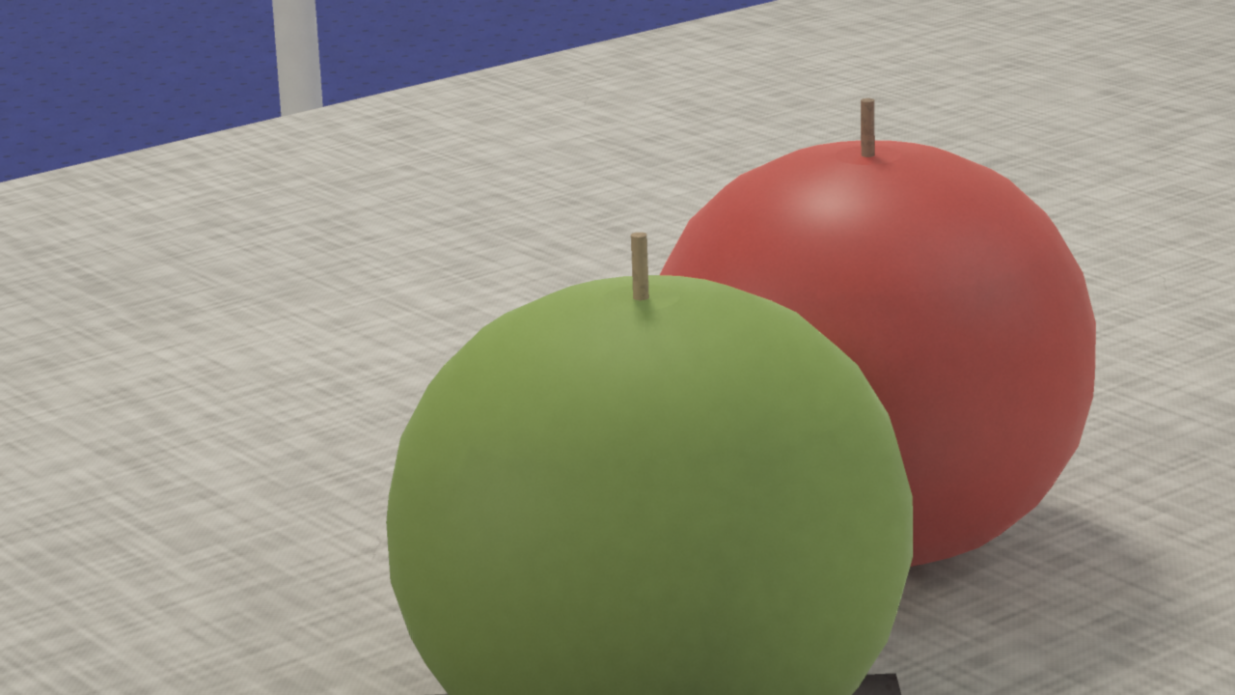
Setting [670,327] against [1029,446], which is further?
[1029,446]

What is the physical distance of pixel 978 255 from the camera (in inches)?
20.59

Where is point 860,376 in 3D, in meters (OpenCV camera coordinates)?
(0.038, 0.005, 0.472)

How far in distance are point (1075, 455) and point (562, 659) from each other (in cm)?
19.0

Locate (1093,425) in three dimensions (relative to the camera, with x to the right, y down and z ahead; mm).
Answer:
(97, 16, 620)

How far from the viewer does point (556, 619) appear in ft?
1.454

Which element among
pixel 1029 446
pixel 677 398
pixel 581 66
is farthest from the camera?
pixel 581 66

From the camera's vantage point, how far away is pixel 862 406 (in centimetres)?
46.3

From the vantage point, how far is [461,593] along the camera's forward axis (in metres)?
0.452

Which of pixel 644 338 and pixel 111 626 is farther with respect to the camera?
pixel 111 626

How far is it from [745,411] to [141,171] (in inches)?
15.66

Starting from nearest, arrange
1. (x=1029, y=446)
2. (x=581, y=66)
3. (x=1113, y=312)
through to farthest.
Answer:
(x=1029, y=446), (x=1113, y=312), (x=581, y=66)

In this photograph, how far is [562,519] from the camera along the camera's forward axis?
0.441 meters

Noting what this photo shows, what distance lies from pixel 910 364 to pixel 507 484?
0.097 metres

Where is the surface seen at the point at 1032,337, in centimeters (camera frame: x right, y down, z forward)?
(7.2, -0.2, 52.4)

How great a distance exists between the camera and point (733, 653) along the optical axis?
445 millimetres

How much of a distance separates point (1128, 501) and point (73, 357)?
0.241 m

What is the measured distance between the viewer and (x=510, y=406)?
17.77 inches

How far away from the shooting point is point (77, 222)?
772 millimetres

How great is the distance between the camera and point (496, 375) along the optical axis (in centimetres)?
45.7

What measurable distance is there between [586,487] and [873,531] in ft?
0.151

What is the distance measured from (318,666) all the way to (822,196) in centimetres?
12.0
